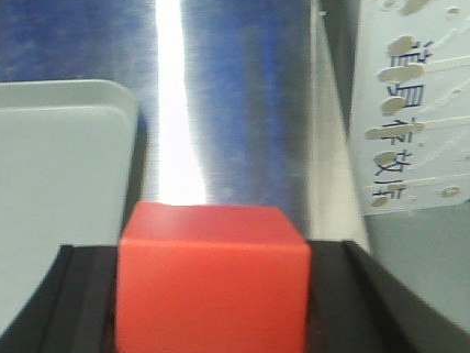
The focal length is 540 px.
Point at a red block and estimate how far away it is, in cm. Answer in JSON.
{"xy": [212, 290], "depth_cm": 9.4}
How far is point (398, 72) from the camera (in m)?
0.869
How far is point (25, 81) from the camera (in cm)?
35.1
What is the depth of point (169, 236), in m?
0.095
